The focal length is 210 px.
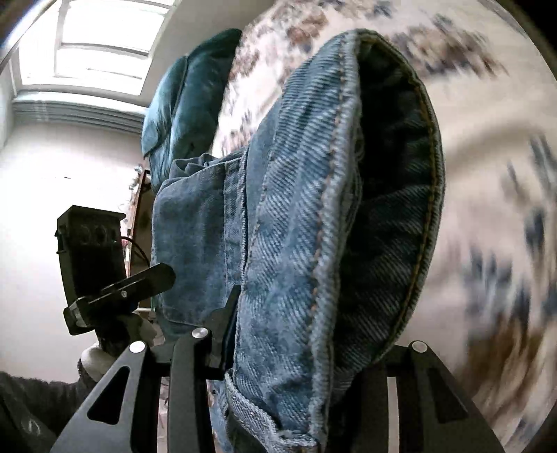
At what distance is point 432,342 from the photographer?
0.104 meters

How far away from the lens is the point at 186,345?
0.227 feet

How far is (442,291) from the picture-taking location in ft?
0.346

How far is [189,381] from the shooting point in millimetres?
52

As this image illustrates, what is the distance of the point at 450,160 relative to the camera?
0.343 feet

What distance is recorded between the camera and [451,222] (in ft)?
0.345

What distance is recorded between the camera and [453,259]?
0.103 m

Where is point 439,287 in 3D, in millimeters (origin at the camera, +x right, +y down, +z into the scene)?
(109, 34, 108)

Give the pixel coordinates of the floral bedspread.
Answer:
(487, 174)

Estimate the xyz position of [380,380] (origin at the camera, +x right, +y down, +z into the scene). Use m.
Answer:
(0.033, 0.046, 0.050)

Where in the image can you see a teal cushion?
(185, 105)

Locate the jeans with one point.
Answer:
(296, 244)

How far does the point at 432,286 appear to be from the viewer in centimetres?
11.2

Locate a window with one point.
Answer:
[97,45]
